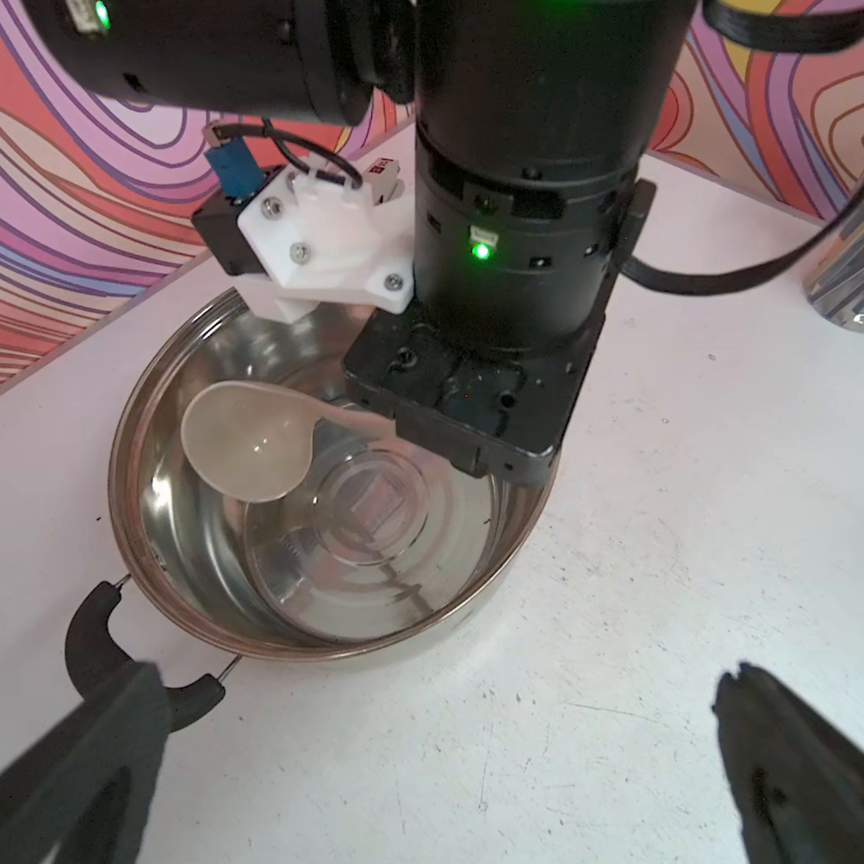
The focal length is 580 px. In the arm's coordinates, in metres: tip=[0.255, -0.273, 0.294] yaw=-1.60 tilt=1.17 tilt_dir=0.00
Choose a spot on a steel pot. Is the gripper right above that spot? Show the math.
Steel pot: at (150, 526)
Spot straight below the gripper: (478, 837)
Gap right in the image ≈ -0.173 m
Gap up in the image ≈ 0.122 m
Image right, in the arm's axes = (cos(yaw), sin(yaw)) = (cos(-1.60), sin(-1.60)) = (-0.029, -1.000)
Image up, in the arm's axes = (-sin(yaw), cos(yaw)) = (1.000, -0.029)
Move = gap right * image right + gap up * image up = -0.173 * (-0.029, -1.000) + 0.122 * (1.000, -0.029) = (0.127, 0.169) m
Target = tip + move = (0.255, -0.273) + (0.127, 0.169) = (0.382, -0.104) m
Distance to move = sqrt(0.127^2 + 0.169^2) = 0.211 m
Lined up (within 0.02 m)? 0.211 >= 0.02, so no
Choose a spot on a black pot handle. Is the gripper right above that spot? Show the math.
Black pot handle: at (88, 643)
Spot straight below the gripper: (478, 837)
Gap right in the image ≈ -0.175 m
Gap up in the image ≈ 0.061 m
Image right, in the arm's axes = (cos(yaw), sin(yaw)) = (cos(-1.60), sin(-1.60)) = (-0.029, -1.000)
Image up, in the arm's axes = (-sin(yaw), cos(yaw)) = (1.000, -0.029)
Move = gap right * image right + gap up * image up = -0.175 * (-0.029, -1.000) + 0.061 * (1.000, -0.029) = (0.066, 0.173) m
Target = tip + move = (0.255, -0.273) + (0.066, 0.173) = (0.321, -0.100) m
Distance to move = sqrt(0.066^2 + 0.173^2) = 0.185 m
Lined up (within 0.02 m)? 0.185 >= 0.02, so no
